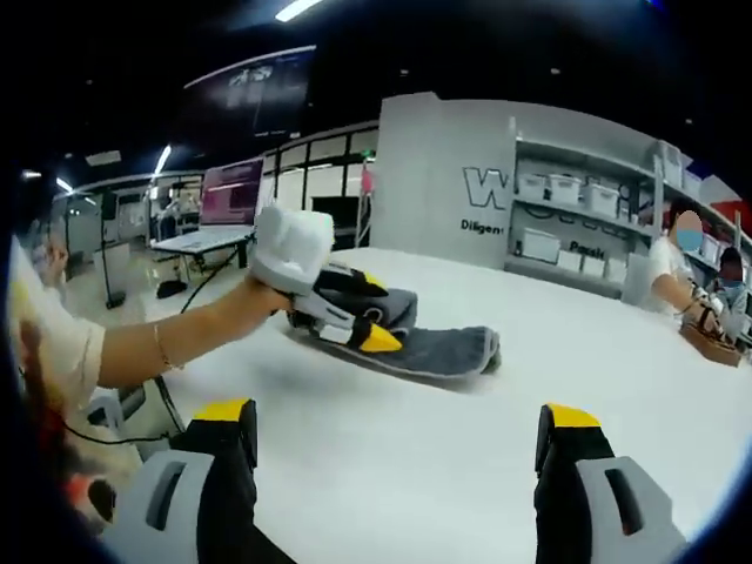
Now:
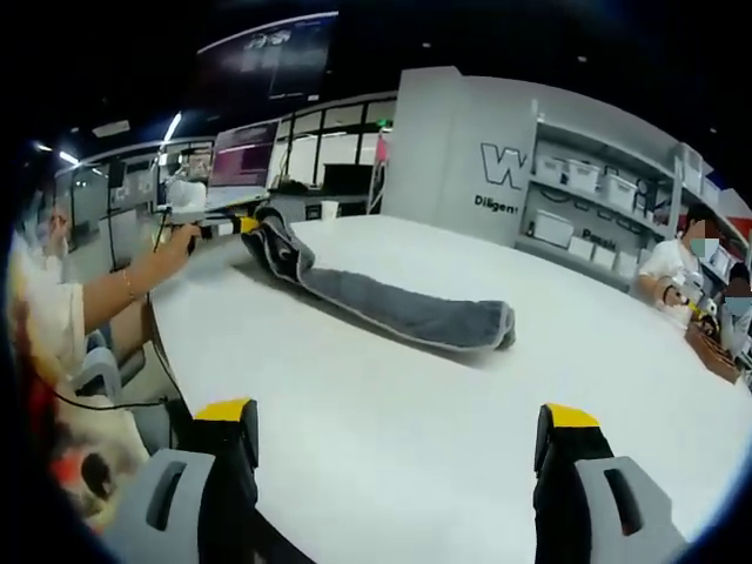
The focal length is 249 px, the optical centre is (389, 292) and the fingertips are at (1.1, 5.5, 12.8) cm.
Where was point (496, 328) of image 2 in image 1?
[481, 353]
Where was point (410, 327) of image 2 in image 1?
[398, 359]
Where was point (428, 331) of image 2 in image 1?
[415, 362]
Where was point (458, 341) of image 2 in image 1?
[444, 369]
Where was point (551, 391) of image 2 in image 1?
[548, 398]
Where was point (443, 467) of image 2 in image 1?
[436, 486]
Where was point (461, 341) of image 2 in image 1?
[446, 368]
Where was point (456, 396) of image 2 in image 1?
[445, 421]
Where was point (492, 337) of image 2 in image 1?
[477, 362]
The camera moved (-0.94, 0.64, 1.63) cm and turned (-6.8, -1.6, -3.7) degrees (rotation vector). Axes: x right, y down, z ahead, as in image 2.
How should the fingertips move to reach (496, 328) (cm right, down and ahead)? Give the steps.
Match in image 1: (481, 353)
Lens distortion: too large to triangulate
Depth ≈ 29.1 cm
Right of the camera ≈ 13.5 cm
Down from the camera ≈ 4.5 cm
Offset = (right, down, depth) - fingertips = (13.5, 4.5, 29.1) - (1.1, 5.5, 12.8) = (12.4, -1.0, 16.3) cm
Would closing now pinch that exact spot? no
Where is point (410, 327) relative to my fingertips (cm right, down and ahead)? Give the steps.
Match in image 1: (398, 359)
Lens distortion: small
Without the rotation = (398, 359) rotated by (6.8, 1.6, 3.7) degrees = (401, 329)
Disparity in x = 401 - 410 = -9 px, too small to triangulate
Depth ≈ 31.4 cm
Right of the camera = (x - centre x) × depth / focal length = (410 - 389) × 31.4 / 249 = 2.6 cm
Down from the camera = (y - centre y) × depth / focal length = (327 - 292) × 31.4 / 249 = 4.4 cm
Offset = (right, down, depth) - fingertips = (2.6, 4.4, 31.4) - (1.1, 5.5, 12.8) = (1.5, -1.1, 18.6) cm
Would closing now pinch that exact spot? no
